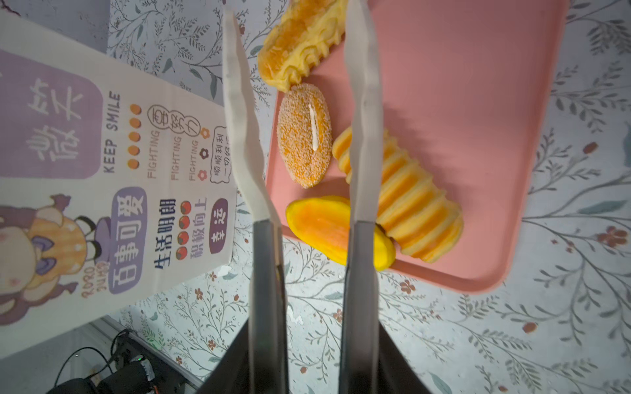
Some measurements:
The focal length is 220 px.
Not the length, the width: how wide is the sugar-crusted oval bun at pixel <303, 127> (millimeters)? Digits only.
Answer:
58
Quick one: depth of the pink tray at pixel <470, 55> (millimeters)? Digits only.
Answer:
211
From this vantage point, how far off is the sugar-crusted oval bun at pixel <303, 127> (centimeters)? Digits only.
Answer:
22.9
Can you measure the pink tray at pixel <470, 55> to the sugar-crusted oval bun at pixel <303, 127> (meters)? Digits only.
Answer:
0.172
